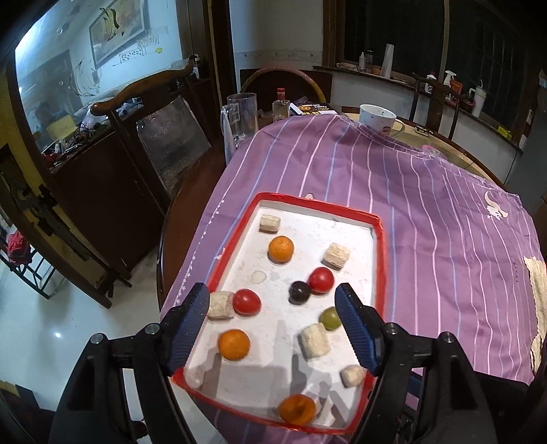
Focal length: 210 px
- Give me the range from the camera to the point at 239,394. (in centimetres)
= 17.5
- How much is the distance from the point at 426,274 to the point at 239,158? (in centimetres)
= 39.2
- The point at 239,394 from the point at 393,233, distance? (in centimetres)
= 31.9
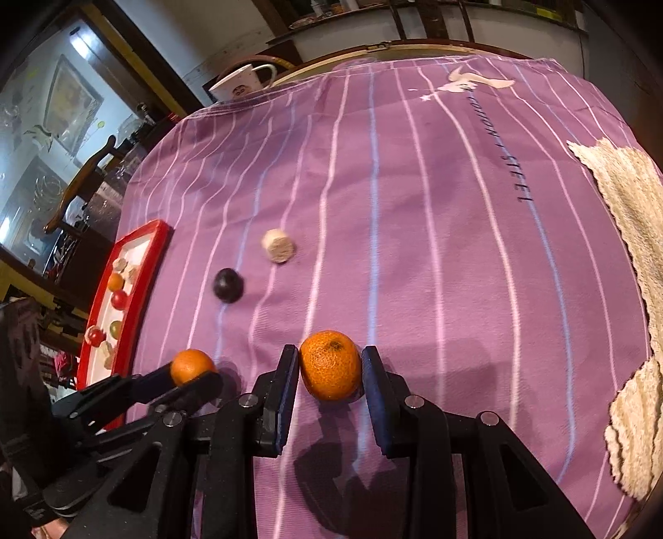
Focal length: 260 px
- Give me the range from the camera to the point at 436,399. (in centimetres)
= 12.1
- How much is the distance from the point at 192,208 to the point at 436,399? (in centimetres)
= 36.0
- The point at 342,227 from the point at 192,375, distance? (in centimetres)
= 15.4
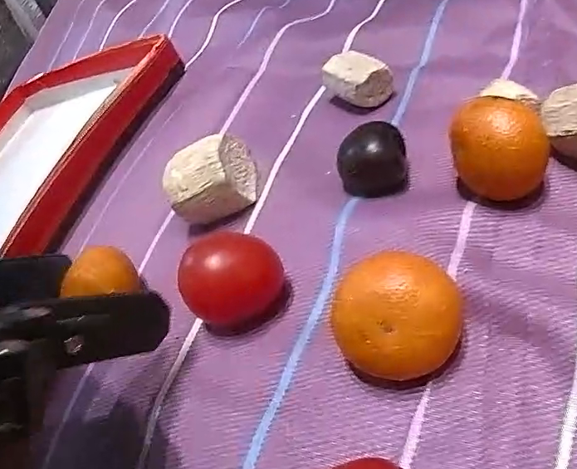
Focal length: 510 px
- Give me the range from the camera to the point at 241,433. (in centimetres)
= 14.4
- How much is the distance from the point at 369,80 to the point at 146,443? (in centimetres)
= 16.8
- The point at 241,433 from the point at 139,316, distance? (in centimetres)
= 4.6
